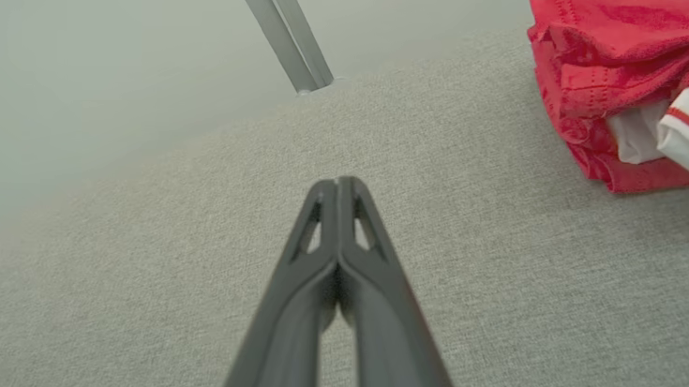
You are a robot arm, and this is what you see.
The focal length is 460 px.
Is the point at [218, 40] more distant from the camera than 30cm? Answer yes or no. Yes
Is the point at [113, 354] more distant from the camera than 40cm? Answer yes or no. No
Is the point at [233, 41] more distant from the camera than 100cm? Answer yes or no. No
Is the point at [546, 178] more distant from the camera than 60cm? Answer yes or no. No
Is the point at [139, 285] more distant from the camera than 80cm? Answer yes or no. No
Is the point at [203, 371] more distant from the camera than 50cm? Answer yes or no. No
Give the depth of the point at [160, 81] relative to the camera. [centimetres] Roughly 80.9cm
